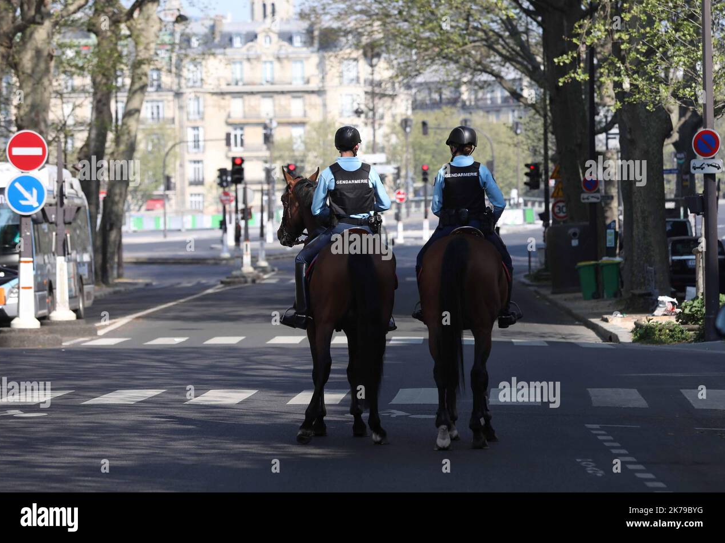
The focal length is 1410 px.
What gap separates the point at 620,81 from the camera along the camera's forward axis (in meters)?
26.6

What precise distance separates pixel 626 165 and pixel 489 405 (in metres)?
14.9

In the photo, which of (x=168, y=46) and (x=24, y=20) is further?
(x=168, y=46)

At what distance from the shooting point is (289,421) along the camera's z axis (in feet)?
39.5

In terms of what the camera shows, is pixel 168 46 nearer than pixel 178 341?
No

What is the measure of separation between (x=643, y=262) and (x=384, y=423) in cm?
1650

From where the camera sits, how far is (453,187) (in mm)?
10758

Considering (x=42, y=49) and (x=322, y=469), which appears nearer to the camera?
(x=322, y=469)

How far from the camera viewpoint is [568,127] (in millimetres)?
36472

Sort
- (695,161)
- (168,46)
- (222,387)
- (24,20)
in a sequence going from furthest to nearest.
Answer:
1. (168,46)
2. (24,20)
3. (695,161)
4. (222,387)

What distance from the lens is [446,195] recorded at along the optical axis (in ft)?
35.3

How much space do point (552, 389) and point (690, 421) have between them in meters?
2.66

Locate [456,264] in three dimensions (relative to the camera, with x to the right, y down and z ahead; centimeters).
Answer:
(69, -5, 1032)

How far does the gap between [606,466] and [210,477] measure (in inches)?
103

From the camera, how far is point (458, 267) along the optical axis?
10.3m

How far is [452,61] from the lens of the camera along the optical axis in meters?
43.3

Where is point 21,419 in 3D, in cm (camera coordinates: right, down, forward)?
(-300, 131, 1243)

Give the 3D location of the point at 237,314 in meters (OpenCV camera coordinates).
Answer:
(-2.69, 0.93, 30.40)

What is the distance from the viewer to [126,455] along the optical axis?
994cm

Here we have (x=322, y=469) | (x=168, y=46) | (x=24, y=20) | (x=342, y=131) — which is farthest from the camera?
(x=168, y=46)

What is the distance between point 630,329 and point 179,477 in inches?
628

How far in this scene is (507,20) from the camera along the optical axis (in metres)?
41.4

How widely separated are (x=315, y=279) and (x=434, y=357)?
1.09m
